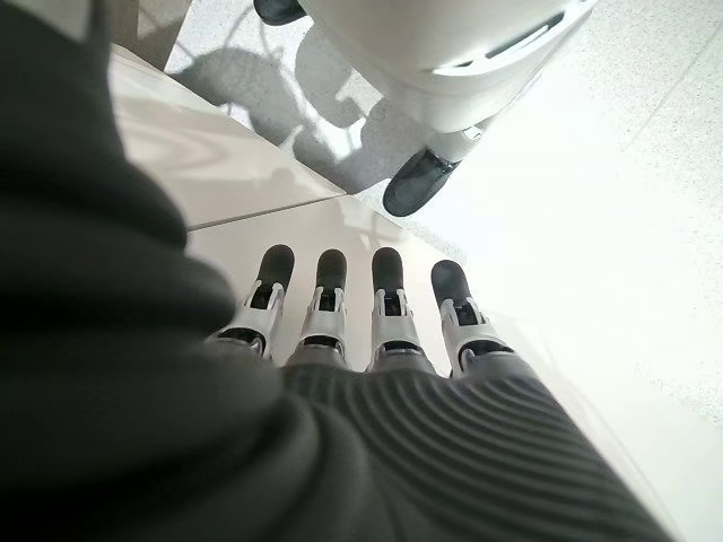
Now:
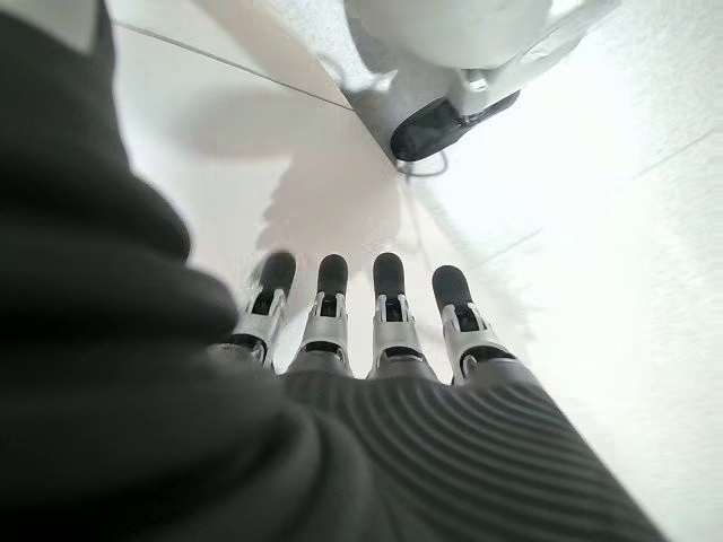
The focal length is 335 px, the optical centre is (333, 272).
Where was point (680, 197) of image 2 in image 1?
[664, 157]
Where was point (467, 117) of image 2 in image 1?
[451, 164]
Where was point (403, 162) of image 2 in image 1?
[401, 217]
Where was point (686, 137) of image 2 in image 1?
[644, 107]
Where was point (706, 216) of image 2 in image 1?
[695, 165]
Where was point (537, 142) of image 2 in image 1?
[515, 159]
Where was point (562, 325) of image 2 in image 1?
[615, 310]
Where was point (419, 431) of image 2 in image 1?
on the gripper
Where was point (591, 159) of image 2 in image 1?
[570, 156]
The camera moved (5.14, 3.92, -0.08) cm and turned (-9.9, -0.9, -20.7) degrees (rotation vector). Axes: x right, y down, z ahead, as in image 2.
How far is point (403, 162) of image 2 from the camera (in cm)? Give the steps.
In image 1: (401, 217)
Lens distortion: small
With the camera's turn undone = (401, 217) rotated by (9.9, 0.9, 20.7) degrees = (435, 187)
Disparity in x = 435 - 403 = 32 px
Pixels from centre = 435 - 333 = 102 px
Depth = (focal length * move right - pixels from centre * move ahead) / disparity = (335 * 5.14 - 102 * (-0.08)) / 32 = (1721.9 - (-8.16)) / 32 = 1730.06 / 32 = 54.1 cm
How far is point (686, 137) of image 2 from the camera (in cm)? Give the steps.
In image 1: (644, 107)
Lens distortion: too large to triangulate
Depth by eye: about 42.2 cm
